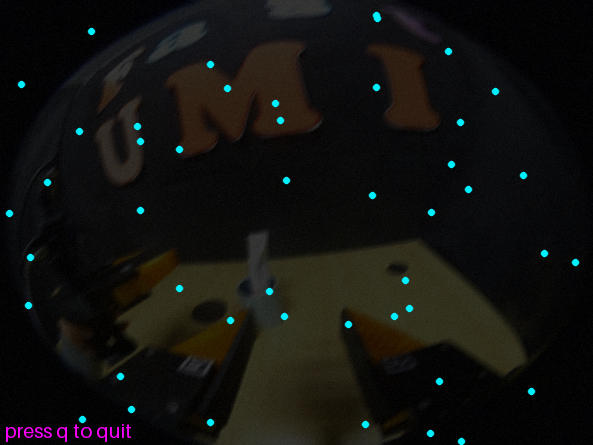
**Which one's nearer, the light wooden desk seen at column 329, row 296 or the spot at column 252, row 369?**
spot at column 252, row 369

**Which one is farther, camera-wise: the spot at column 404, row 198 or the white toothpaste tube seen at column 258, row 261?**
spot at column 404, row 198

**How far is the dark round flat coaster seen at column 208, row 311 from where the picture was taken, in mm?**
392

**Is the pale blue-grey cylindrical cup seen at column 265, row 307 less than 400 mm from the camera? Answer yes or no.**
Yes

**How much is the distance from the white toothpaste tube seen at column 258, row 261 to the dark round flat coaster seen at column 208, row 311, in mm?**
236

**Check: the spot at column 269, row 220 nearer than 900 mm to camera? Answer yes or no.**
Yes

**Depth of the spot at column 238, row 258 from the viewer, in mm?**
620

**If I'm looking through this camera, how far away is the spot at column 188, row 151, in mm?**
413

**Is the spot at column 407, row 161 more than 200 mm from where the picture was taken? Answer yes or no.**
Yes

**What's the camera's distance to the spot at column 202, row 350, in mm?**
78

